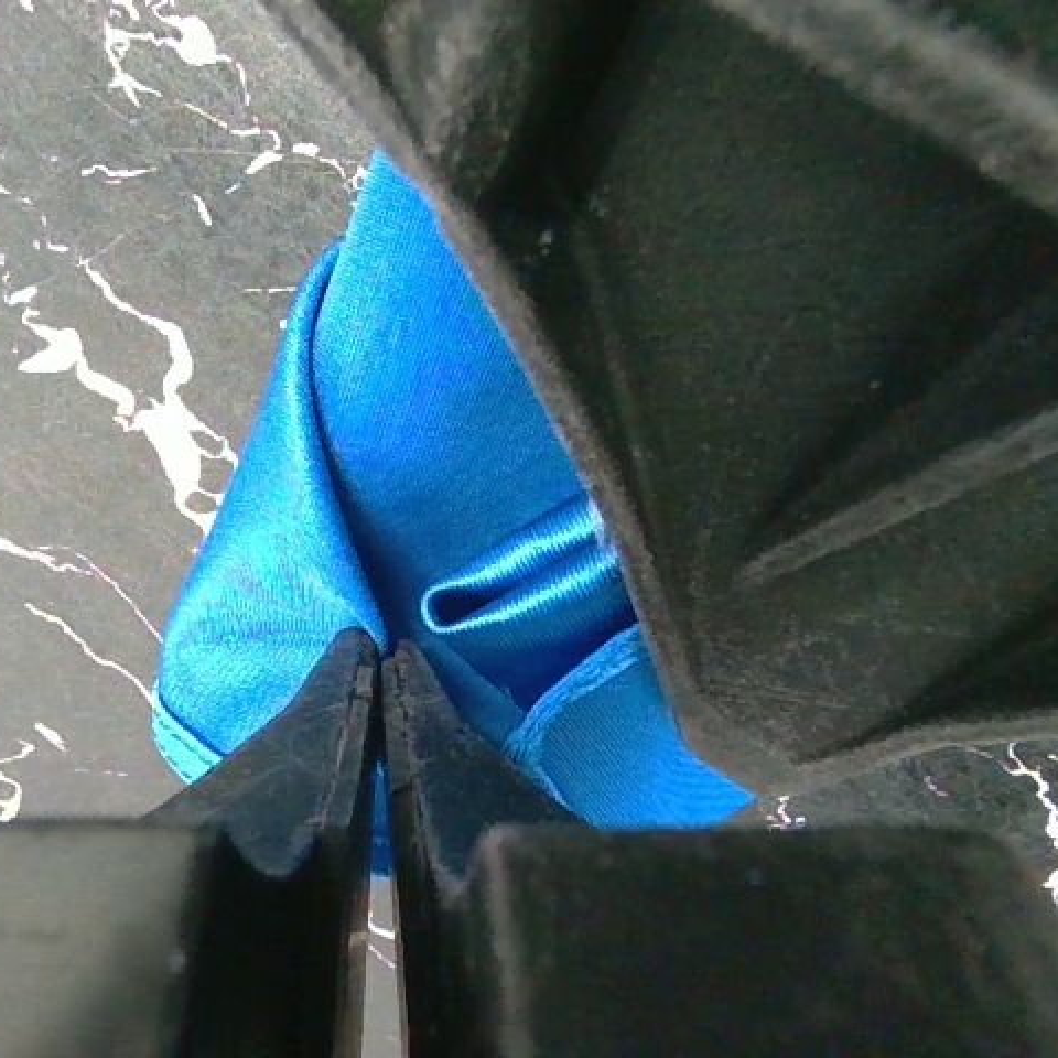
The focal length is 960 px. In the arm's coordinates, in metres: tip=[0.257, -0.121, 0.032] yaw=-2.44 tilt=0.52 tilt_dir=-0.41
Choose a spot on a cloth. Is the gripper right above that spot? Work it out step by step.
Cloth: pixel (406, 519)
Going straight down, the gripper lands at: (407, 594)
Error right in the image ≈ 0.004 m
Error up in the image ≈ 0.022 m
Image right, in the arm's axes = (cos(yaw), sin(yaw)) = (cos(-2.44), sin(-2.44)) = (-0.764, -0.645)
Image up, in the arm's axes = (-sin(yaw), cos(yaw)) = (0.645, -0.764)
Move = error right × image right + error up × image up = 0.004 × (-0.764, -0.645) + 0.022 × (0.645, -0.764) = (0.011, -0.019) m
Target = tip + move = (0.257, -0.121) + (0.011, -0.019) = (0.268, -0.140) m
Length of the move = √(0.011² + (-0.019)²) = 0.022 m
Lined up (within 0.02 m)? 0.022 ≥ 0.02, so no
